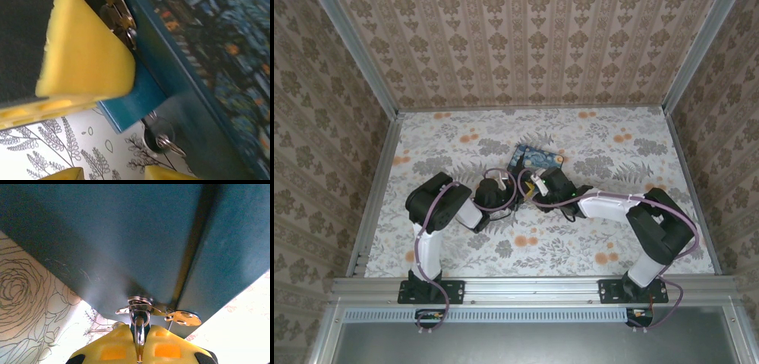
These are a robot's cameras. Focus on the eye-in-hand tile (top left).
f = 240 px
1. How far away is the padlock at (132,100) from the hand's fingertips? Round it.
Around 0.03 meters.
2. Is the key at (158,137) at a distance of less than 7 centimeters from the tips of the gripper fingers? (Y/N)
Y.
